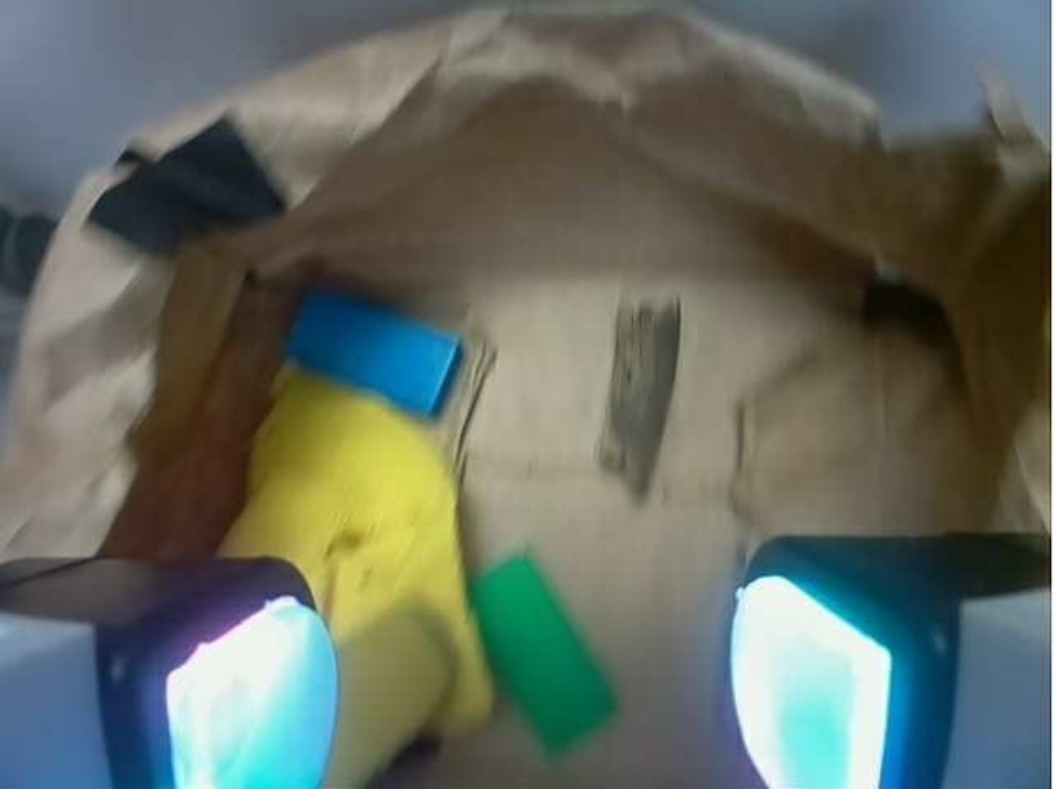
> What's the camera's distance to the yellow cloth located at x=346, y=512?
roughly 7.3 inches
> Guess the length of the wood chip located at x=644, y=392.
roughly 2.7 inches
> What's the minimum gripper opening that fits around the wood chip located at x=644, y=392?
roughly 0.9 inches
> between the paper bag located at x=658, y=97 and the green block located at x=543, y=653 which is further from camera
the green block
